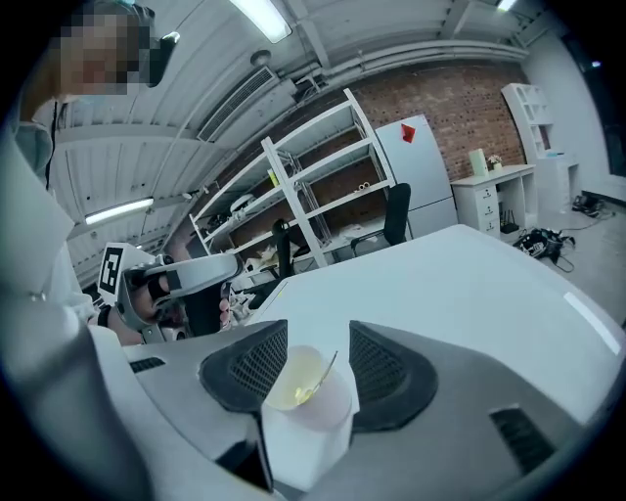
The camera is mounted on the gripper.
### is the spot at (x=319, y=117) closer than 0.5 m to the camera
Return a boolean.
False

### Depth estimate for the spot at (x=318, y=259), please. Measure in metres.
I'd say 1.73 m.

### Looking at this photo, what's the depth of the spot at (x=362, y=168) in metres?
Estimated at 1.77 m.

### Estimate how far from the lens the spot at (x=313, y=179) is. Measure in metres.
Around 1.96 m.

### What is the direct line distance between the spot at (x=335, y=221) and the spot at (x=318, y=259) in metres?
The distance is about 0.73 m.

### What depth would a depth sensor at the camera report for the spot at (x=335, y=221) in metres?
2.16 m.

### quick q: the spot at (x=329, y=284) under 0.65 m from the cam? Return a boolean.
True

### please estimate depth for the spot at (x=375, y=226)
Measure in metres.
Maybe 1.60 m.

